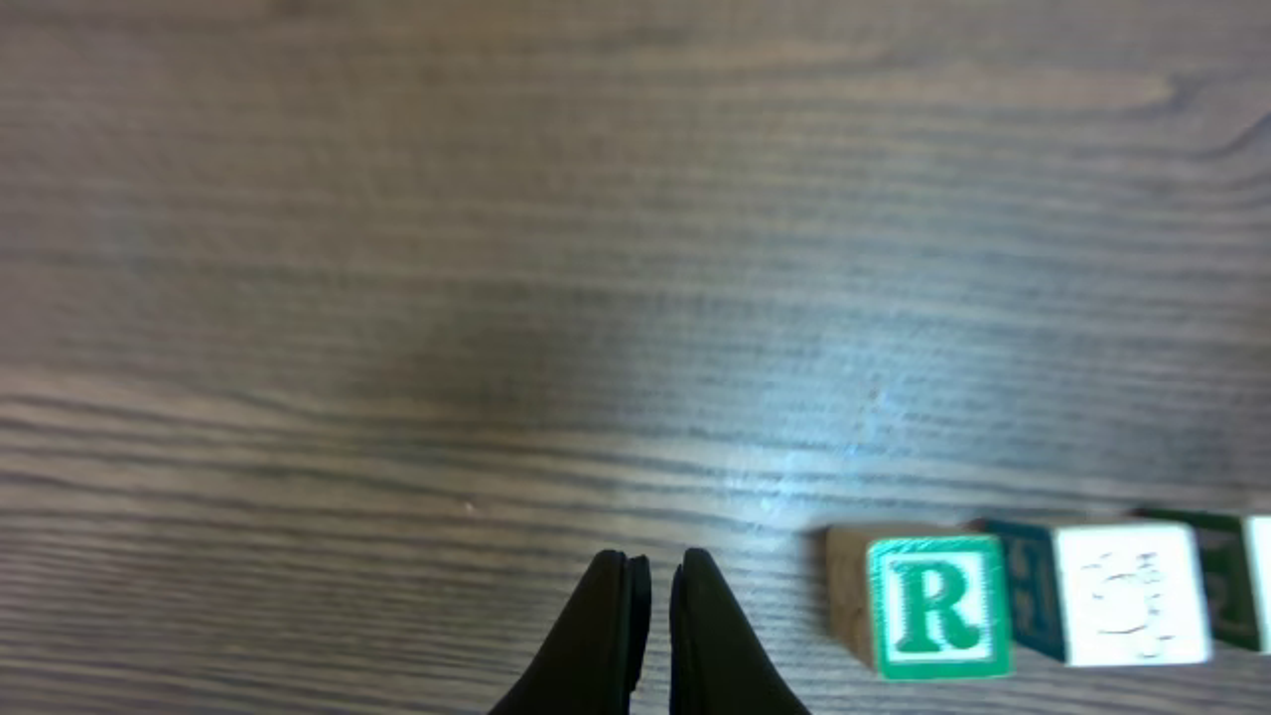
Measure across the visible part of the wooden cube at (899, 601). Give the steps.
Actual size ≈ 3.9 cm
Opposite edges: (831, 601), (1003, 601)
Size in the image = 1003 − 831 = 172 px
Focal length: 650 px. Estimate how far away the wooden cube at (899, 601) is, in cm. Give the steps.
Distance = focal length × actual size ÷ size in the image = 650 × 3.9 ÷ 172 = 14.7 cm
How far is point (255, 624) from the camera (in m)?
0.167
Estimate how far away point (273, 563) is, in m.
0.169
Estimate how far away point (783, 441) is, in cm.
17.5
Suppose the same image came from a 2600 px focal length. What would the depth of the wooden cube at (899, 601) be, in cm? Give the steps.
Distance = focal length × actual size ÷ size in the image = 2600 × 3.9 ÷ 172 = 59.0 cm
